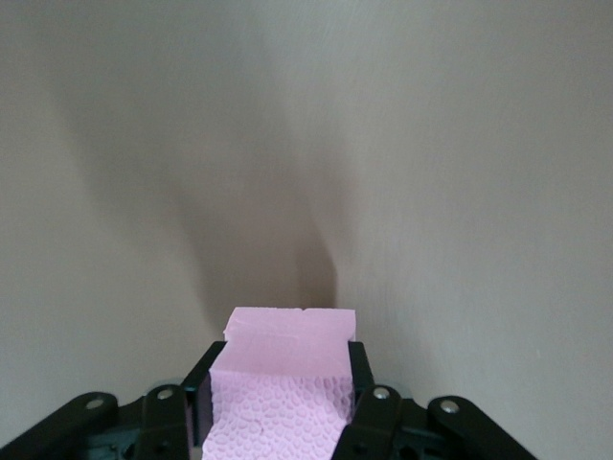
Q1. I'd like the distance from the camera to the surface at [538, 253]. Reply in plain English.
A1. 7.9 in, roughly.

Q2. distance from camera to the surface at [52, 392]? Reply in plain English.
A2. I'd estimate 9.2 in.

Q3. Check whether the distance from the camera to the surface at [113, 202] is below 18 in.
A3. Yes.

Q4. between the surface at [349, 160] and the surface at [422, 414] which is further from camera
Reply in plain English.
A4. The farther one is the surface at [349, 160].

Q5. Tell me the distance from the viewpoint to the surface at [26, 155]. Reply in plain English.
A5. The surface at [26, 155] sits about 8.0 in away.

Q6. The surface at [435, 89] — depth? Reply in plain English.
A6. The depth is 7.4 in.

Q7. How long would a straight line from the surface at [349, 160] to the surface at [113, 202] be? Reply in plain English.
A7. About 5.2 in apart.

